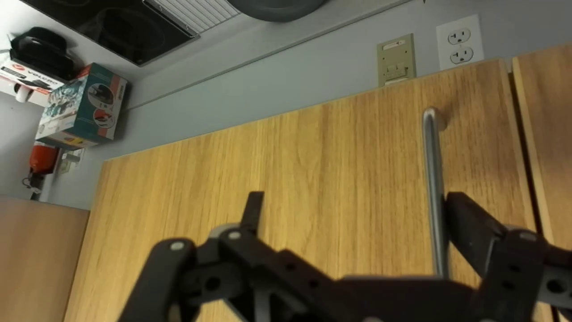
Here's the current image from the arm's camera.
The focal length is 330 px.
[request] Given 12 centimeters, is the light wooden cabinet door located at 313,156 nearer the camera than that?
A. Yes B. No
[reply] B
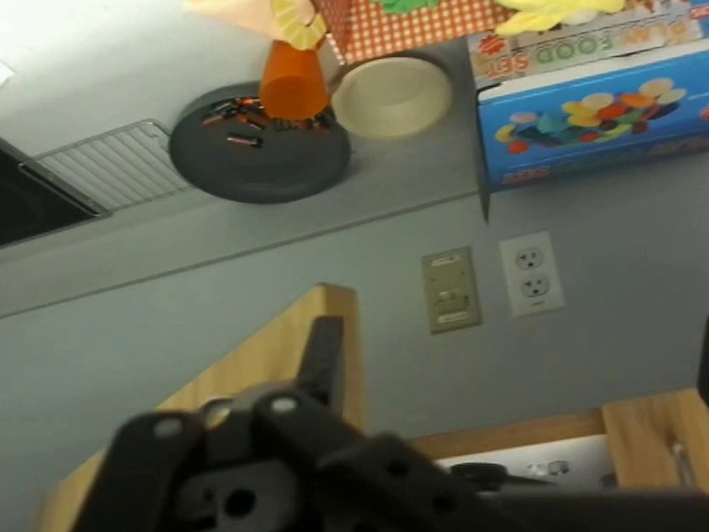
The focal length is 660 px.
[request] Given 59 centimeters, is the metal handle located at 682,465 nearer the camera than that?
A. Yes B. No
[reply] A
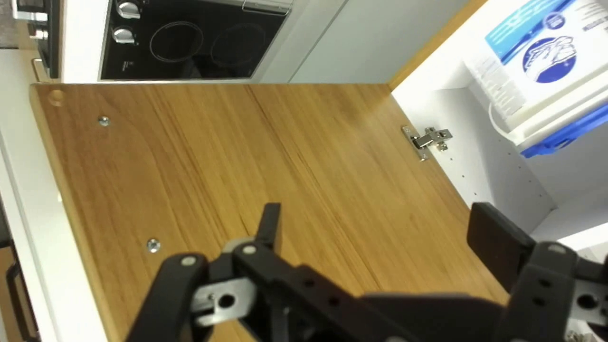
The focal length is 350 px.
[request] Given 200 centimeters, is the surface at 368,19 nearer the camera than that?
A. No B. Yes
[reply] B
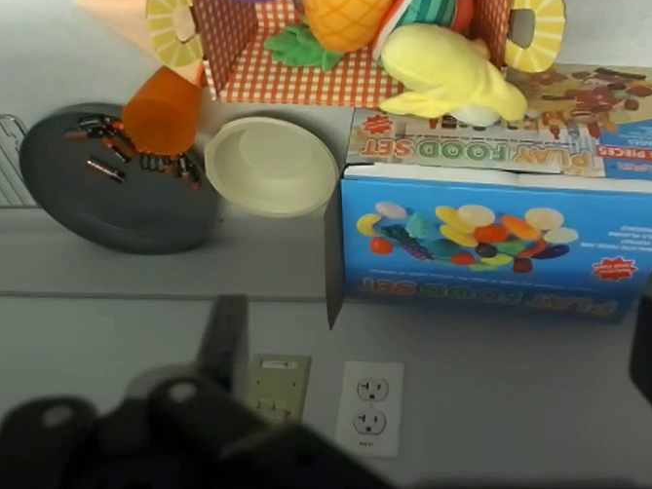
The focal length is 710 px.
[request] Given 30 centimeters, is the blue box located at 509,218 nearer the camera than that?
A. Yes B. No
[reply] B
